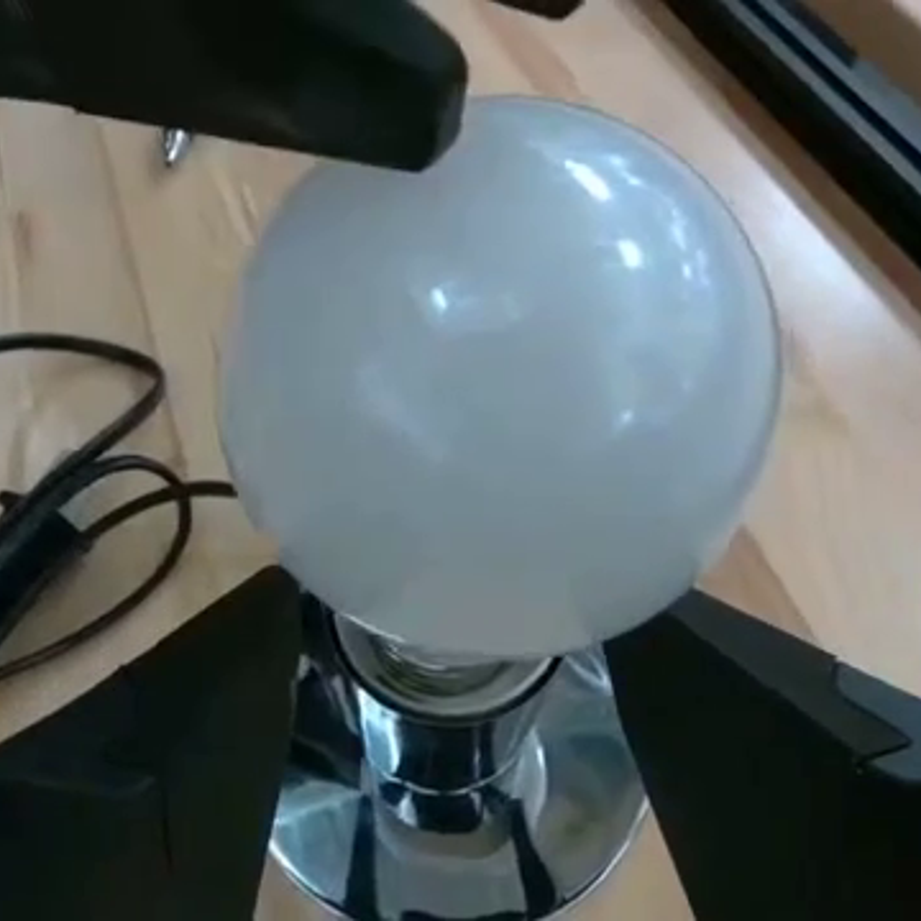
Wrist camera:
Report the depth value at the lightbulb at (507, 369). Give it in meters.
0.068
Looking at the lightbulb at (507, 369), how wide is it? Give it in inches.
2.0
